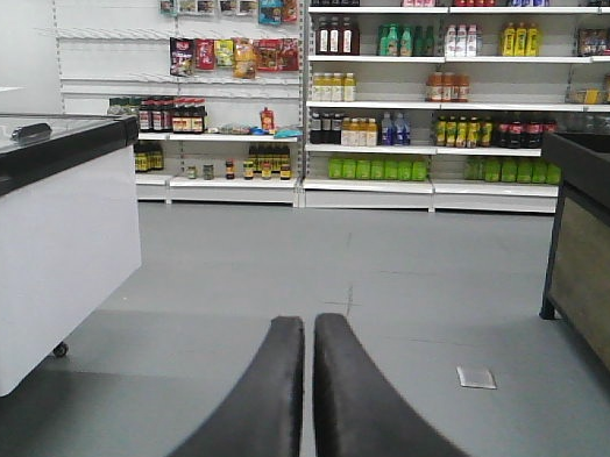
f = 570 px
Seen from the camera, the spot at (534, 409) lies at a depth of 176cm.
Of the two, the spot at (114, 41) and the spot at (456, 235), the farther is the spot at (114, 41).
Relative to the camera, the spot at (169, 35) sits at a depth of 400cm.
The spot at (596, 1) has a depth from the camera of 356cm.
The range from the camera to the spot at (583, 34) is 370cm.
In camera coordinates, the spot at (114, 14) has a depth of 399cm.
As the crow flies, the spot at (114, 14) to the spot at (456, 235) is 276cm.
